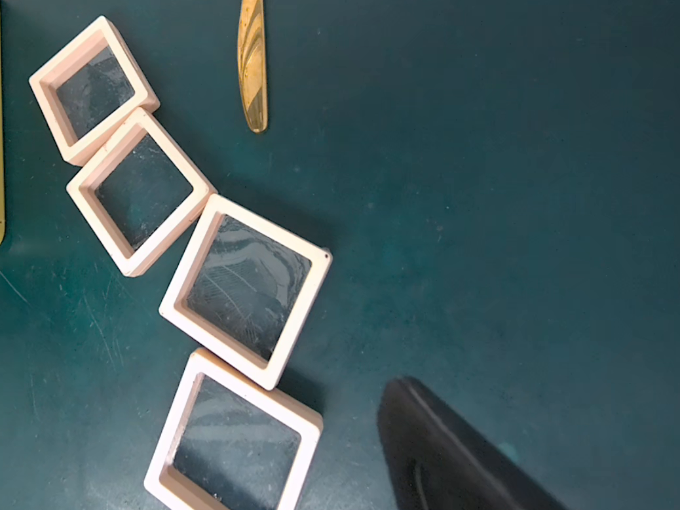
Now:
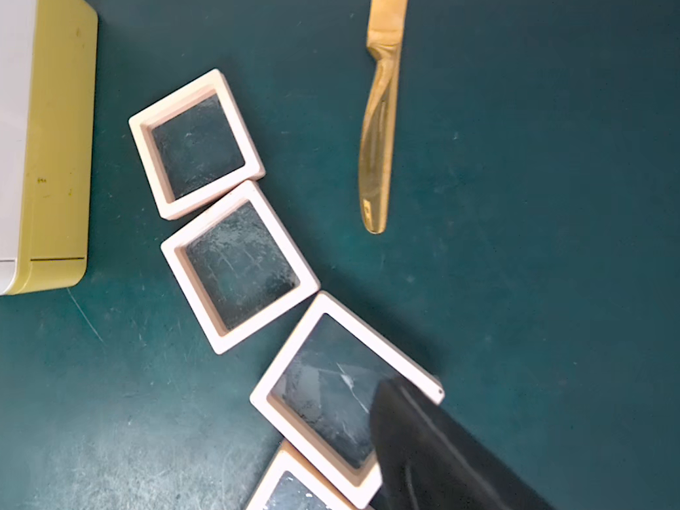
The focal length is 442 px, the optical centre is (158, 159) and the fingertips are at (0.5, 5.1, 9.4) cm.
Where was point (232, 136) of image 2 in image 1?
[122, 71]
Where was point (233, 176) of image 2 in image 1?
[125, 107]
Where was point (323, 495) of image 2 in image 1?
[234, 386]
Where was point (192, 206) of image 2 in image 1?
[91, 144]
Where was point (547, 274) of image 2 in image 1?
[413, 134]
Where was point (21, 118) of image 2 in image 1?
out of view
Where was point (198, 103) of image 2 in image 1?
[92, 54]
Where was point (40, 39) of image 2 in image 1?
out of view
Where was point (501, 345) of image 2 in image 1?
[382, 208]
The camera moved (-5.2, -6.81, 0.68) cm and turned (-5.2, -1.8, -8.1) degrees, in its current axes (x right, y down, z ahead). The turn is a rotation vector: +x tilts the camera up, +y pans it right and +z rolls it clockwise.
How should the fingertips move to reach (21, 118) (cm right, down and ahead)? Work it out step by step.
Match in image 1: out of view, so can't triangulate
Estimated depth ≈ 25.8 cm
Right of the camera ≈ -8.0 cm
Down from the camera ≈ -2.2 cm
From the fingertips = (right, down, depth) - fingertips = (-8.0, -2.2, 25.8) - (0.5, 5.1, 9.4) = (-8.5, -7.3, 16.4) cm
Between the fingers? no
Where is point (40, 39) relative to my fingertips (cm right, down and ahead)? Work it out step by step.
Match in image 1: out of view, so can't triangulate
Estimated depth ≈ 27.8 cm
Right of the camera ≈ -7.4 cm
Down from the camera ≈ -7.1 cm
From the fingertips = (right, down, depth) - fingertips = (-7.4, -7.1, 27.8) - (0.5, 5.1, 9.4) = (-7.9, -12.2, 18.4) cm
Between the fingers? no
